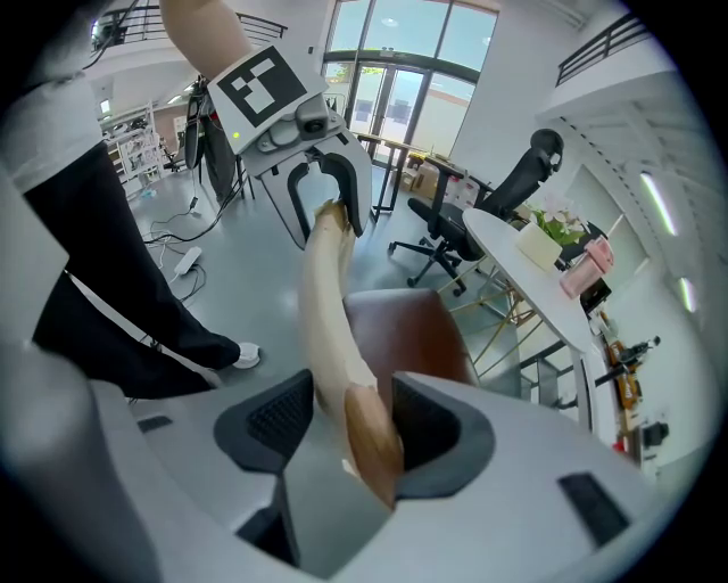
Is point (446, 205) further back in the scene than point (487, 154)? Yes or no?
no

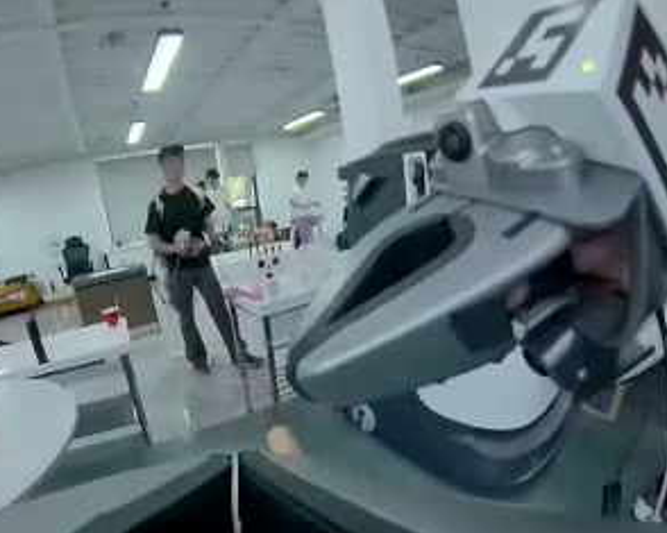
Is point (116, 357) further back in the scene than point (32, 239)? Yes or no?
no

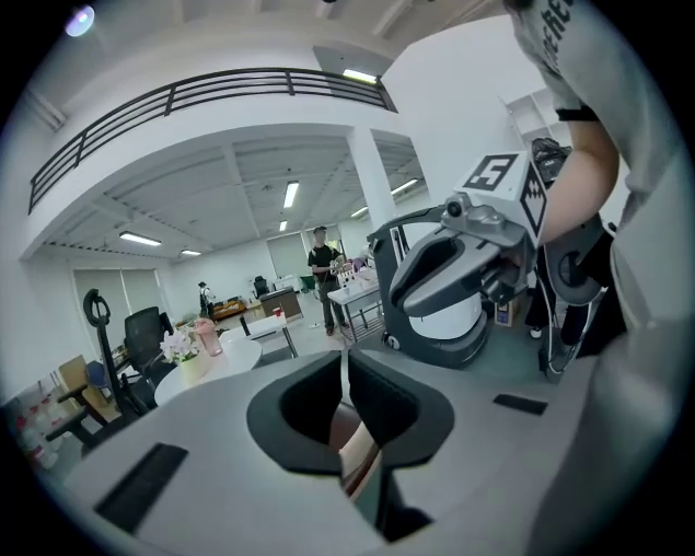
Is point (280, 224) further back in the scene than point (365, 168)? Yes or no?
yes

